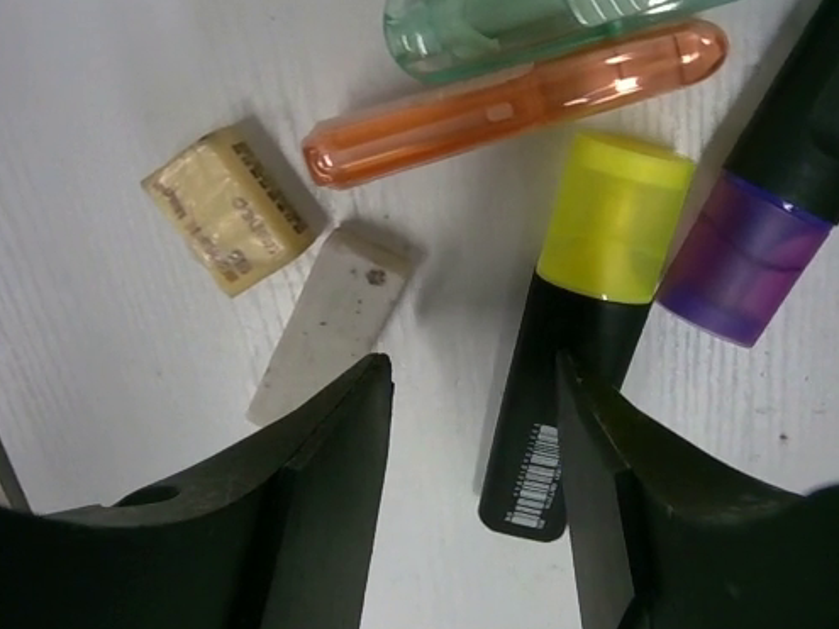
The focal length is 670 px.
### Would cropping away the right half of the photo leave the yellowish eraser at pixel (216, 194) in it?
yes

### If the goal is to get the yellowish eraser farther from the photo's vertical midline, should I tap its right or left side?
right

